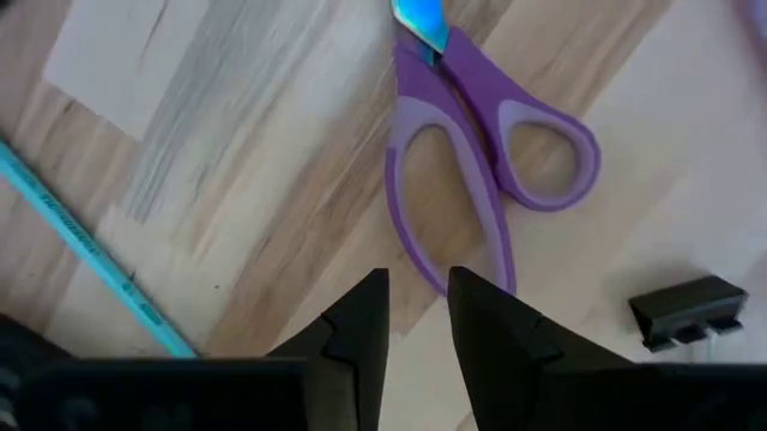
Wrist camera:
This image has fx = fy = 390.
To tow the teal pen at pixel (25, 181) closer to the centre of the photo, which side of it should the rope be tied to, right or left?
=> Right
Cropping away the lower part of the picture bit by bit, which of the teal pen at pixel (25, 181) or the purple-handled scissors at pixel (446, 64) is the last to remain?
=> The purple-handled scissors
From the camera's view, which way should the gripper move to get away from the teal pen at pixel (25, 181): right or left?
=> Right
